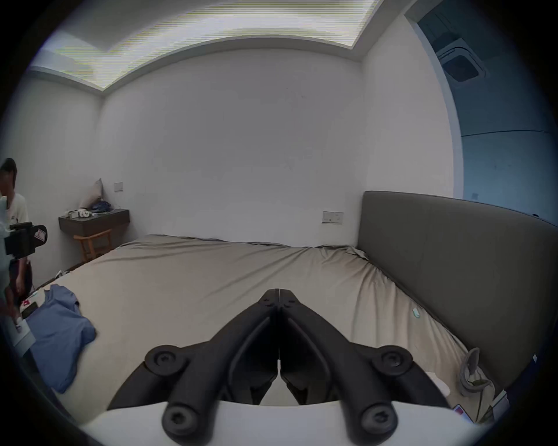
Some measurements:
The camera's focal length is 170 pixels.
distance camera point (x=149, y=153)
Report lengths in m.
~1.162 meters
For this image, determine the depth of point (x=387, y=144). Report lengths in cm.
~99.4 centimeters
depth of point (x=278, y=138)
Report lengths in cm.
~117.8 centimeters
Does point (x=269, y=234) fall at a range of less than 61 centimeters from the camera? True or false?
false
